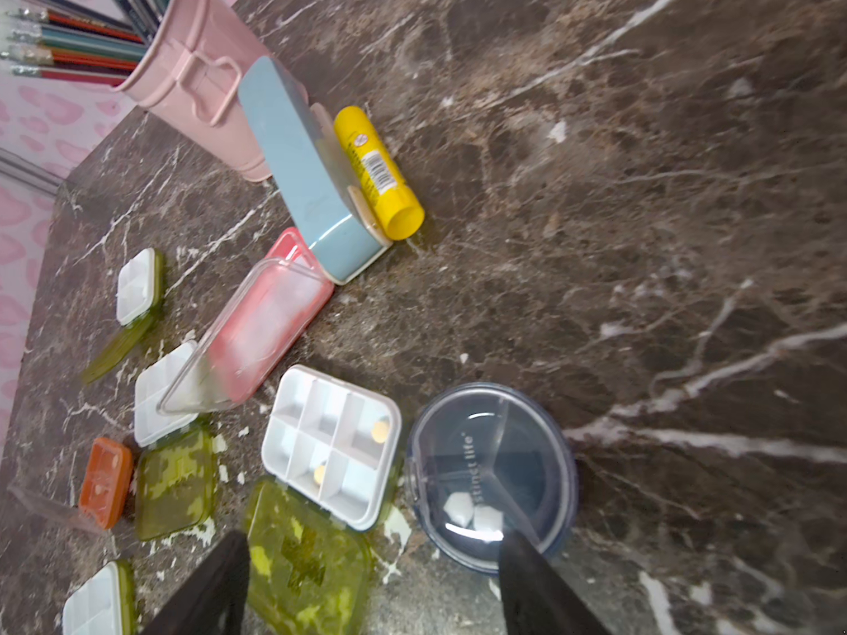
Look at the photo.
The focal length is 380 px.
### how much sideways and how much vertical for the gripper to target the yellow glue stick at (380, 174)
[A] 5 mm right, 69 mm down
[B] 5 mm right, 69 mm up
B

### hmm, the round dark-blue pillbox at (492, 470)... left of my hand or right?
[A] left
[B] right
B

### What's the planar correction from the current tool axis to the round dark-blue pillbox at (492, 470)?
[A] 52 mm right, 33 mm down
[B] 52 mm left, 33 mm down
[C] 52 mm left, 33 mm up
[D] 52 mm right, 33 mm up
A

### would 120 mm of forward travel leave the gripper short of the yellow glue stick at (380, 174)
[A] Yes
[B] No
A

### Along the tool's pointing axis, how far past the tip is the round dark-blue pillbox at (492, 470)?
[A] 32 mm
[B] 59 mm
B

